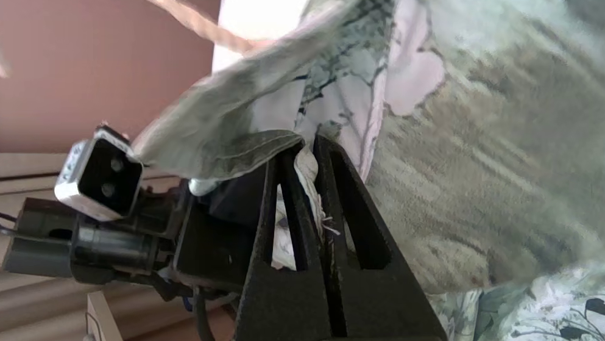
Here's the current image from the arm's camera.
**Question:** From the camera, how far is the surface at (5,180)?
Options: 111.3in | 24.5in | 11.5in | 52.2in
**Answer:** 52.2in

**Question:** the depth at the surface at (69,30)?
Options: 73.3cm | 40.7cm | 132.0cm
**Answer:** 132.0cm

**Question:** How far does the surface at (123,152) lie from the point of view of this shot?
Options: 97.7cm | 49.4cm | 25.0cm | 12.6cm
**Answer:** 25.0cm

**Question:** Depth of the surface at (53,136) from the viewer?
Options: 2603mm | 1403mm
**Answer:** 1403mm

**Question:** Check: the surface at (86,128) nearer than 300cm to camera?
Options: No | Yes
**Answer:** Yes

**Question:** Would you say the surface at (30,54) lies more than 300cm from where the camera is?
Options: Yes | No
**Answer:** No

